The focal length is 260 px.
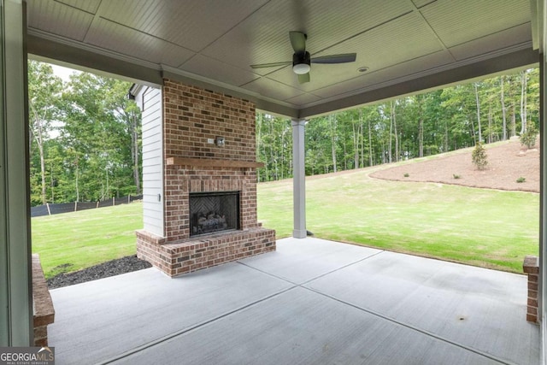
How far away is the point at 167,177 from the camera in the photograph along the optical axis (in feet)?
13.5

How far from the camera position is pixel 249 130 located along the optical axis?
524cm

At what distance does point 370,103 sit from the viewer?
16.5 feet

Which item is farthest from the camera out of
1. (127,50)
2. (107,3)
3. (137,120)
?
(137,120)

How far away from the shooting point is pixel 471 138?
71.0 ft

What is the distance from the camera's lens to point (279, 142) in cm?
2256

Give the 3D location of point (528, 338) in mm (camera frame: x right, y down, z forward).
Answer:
(2278, 1389, 2332)

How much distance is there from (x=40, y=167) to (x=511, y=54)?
17.8 meters

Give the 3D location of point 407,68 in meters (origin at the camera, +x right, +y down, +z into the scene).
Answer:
(2.07, -1.76, 4.04)

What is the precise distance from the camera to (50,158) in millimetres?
13359

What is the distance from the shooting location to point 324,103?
570 cm

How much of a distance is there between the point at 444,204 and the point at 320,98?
31.9 feet

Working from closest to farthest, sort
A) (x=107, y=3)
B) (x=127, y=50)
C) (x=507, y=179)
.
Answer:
(x=107, y=3)
(x=127, y=50)
(x=507, y=179)

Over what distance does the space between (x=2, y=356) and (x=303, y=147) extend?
571 centimetres

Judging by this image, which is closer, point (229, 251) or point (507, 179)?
point (229, 251)

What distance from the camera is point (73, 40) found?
3152 millimetres

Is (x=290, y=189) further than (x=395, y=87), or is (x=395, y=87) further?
(x=290, y=189)

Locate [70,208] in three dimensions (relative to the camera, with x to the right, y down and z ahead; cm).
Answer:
(-858, 112, 1105)

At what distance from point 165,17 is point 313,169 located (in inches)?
829

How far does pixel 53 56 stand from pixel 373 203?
12.9 m

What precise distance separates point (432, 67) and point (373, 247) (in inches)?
138

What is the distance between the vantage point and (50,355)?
5.82ft

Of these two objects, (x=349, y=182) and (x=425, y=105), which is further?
(x=425, y=105)
